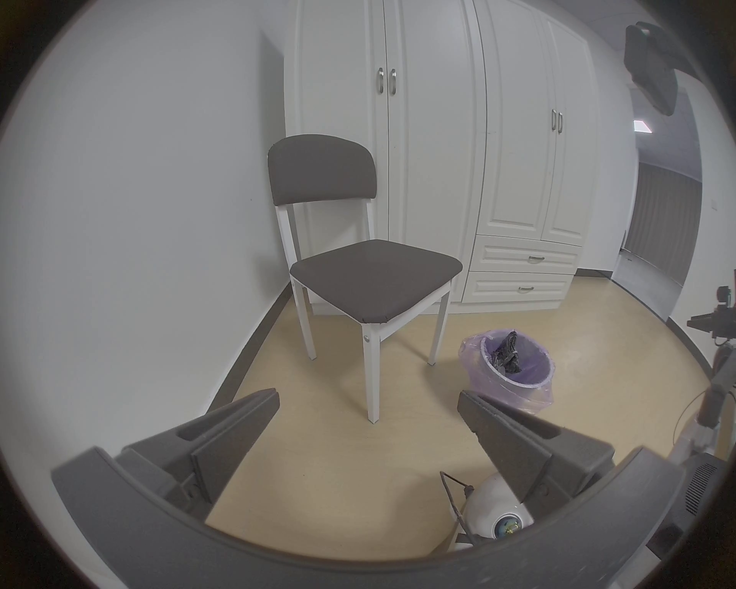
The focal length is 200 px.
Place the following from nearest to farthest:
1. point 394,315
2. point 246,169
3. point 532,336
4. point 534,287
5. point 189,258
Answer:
point 394,315
point 189,258
point 246,169
point 532,336
point 534,287

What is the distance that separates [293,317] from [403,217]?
0.771 metres

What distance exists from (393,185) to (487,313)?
0.865 metres

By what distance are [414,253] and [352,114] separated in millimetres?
582

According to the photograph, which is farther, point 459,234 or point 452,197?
point 459,234

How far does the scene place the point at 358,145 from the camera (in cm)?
58.8

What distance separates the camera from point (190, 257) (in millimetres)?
472

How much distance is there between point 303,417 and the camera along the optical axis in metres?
0.575

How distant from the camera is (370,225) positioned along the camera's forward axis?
752 millimetres

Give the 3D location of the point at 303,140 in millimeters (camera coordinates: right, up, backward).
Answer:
(-184, 440, -460)

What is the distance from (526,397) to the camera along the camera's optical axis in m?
0.383

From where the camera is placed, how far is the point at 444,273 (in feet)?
1.543

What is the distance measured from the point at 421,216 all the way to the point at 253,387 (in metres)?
0.970

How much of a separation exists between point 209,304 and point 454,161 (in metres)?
1.047

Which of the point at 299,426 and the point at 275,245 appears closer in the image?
the point at 299,426

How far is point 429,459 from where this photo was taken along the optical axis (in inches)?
17.54

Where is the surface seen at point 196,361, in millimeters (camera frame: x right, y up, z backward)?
(-527, -206, -473)

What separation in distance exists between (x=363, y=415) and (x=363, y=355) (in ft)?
0.891

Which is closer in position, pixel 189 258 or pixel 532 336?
pixel 189 258

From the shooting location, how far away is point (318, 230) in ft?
2.684

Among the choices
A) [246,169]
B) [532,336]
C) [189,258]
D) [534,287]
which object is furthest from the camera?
[534,287]

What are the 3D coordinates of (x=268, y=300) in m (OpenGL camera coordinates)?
(-0.514, -0.029, -0.964)

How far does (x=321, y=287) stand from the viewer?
43.4cm
